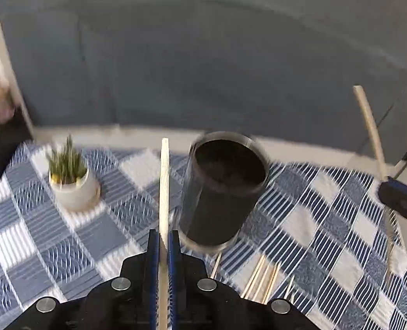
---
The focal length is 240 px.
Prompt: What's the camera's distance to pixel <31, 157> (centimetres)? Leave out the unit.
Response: 42.8

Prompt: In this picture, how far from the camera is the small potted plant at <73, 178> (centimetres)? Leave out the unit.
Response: 33.1

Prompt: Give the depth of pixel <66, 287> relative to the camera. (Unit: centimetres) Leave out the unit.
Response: 28.1

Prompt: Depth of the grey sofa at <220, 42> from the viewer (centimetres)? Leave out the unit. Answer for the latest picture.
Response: 39.3

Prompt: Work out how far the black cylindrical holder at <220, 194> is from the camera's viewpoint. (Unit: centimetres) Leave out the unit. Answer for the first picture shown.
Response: 26.3

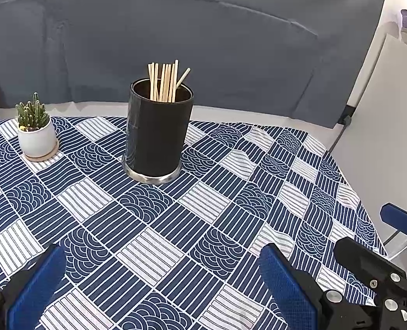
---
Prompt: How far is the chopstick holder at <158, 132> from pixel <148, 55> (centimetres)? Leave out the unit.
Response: 27.8

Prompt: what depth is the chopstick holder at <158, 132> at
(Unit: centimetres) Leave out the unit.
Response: 36.4

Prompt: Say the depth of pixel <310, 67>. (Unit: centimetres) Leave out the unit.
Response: 65.6

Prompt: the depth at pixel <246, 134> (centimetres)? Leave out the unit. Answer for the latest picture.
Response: 63.7

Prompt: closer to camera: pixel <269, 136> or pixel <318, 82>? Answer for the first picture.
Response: pixel <318, 82>

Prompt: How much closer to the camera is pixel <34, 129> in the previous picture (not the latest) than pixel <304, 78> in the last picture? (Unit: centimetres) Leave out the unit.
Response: 18.2

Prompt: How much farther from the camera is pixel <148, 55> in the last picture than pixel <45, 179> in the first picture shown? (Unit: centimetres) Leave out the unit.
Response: 13.0

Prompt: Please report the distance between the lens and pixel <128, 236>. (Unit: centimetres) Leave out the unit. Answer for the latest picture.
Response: 33.6

